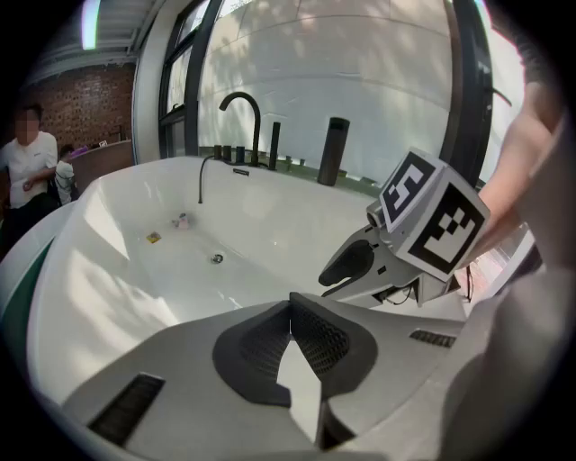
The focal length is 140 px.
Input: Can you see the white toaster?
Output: No.
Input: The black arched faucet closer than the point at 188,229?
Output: Yes.
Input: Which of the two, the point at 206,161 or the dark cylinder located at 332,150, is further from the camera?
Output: point at 206,161
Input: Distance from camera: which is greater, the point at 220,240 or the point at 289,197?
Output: point at 220,240
